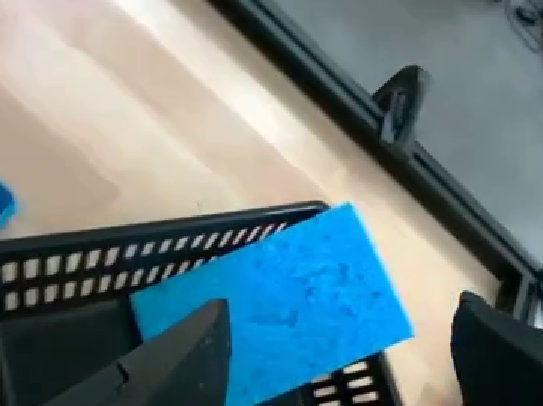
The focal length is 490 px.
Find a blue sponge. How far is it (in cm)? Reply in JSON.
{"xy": [277, 306], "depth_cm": 20.6}
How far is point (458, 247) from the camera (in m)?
0.352
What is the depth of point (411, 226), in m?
0.335
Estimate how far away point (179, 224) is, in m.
0.198
